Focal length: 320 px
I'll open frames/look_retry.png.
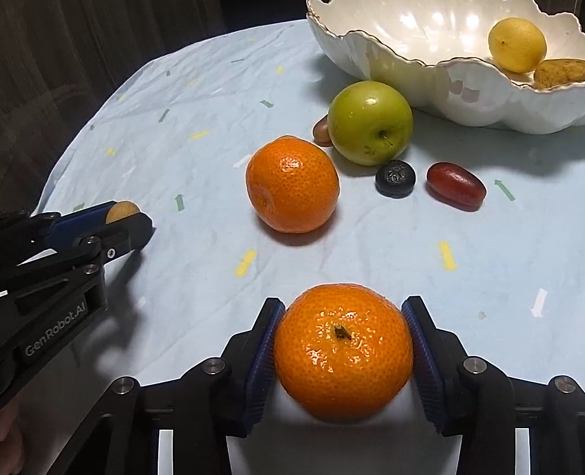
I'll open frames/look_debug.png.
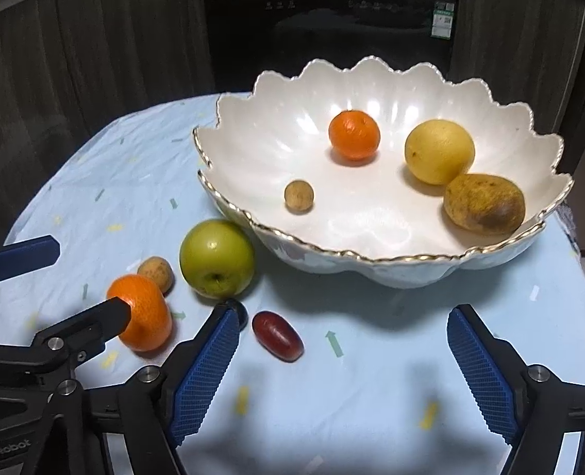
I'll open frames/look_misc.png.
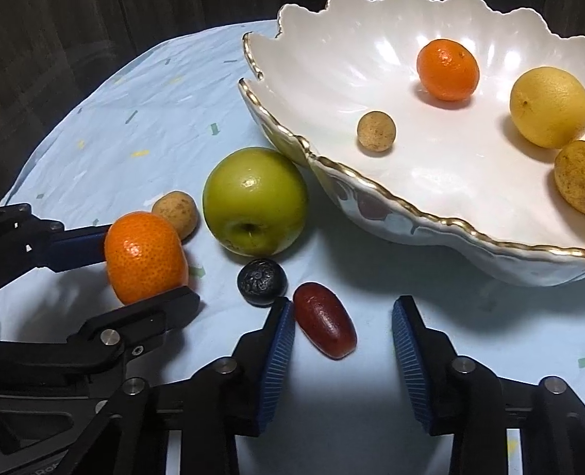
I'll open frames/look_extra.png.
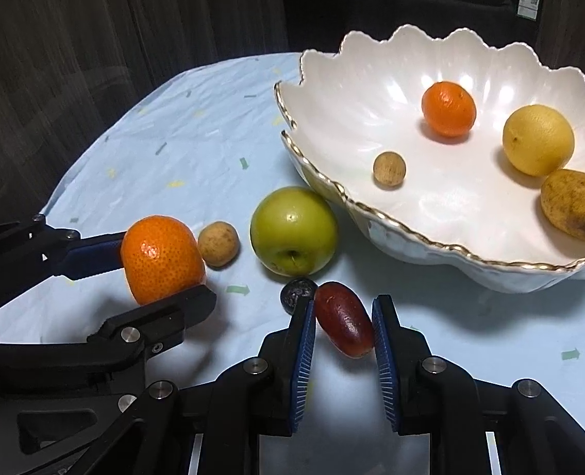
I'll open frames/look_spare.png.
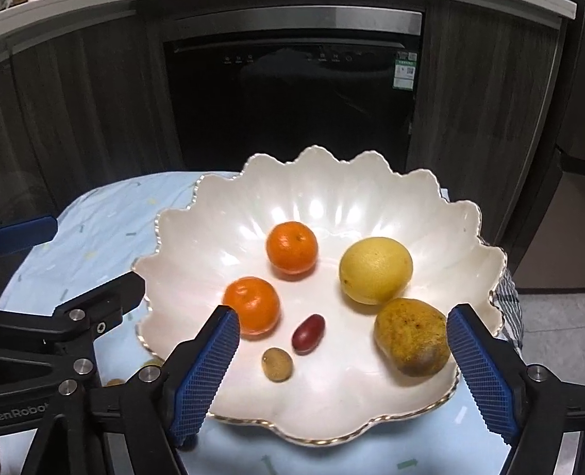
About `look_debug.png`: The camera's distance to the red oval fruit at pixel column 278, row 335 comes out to 165 mm.
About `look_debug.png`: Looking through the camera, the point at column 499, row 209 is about 155 mm away.
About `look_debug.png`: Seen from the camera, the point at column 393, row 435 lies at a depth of 129 mm.
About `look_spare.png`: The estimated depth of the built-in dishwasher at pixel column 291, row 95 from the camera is 663 mm.
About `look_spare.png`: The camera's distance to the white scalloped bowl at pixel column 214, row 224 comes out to 309 mm.
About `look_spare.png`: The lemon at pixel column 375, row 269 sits 226 mm from the camera.
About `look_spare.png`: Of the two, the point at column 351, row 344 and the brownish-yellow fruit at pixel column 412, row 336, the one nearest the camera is the brownish-yellow fruit at pixel column 412, row 336.
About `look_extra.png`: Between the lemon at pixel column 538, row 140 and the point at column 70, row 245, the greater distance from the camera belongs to the lemon at pixel column 538, row 140.
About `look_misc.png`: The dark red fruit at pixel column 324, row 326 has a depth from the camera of 115 mm.
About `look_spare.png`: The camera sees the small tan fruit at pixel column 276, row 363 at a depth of 208 mm.
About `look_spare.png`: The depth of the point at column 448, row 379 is 152 mm.
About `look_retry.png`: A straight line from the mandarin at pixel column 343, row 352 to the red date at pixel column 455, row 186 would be 108 mm long.
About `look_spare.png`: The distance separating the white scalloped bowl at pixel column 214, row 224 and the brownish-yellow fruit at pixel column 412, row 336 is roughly 211 mm.
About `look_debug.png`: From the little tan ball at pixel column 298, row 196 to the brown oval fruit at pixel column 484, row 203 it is 126 mm.
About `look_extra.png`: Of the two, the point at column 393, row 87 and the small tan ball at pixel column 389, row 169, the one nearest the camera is the small tan ball at pixel column 389, row 169.
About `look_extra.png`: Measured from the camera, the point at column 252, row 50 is 676 mm away.
